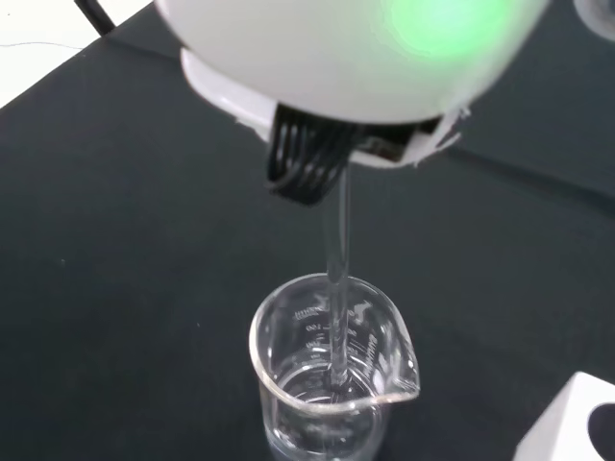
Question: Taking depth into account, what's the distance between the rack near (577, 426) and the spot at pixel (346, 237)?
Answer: 19.7 cm.

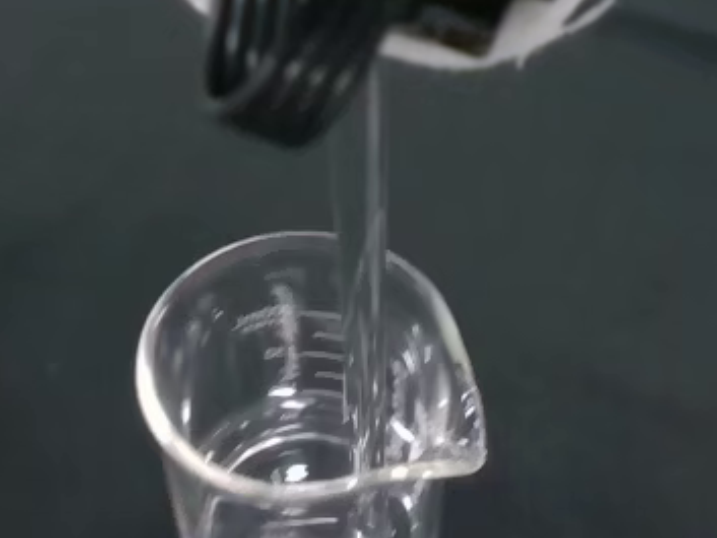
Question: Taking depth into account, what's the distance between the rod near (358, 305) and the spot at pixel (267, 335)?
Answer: 2.4 cm.

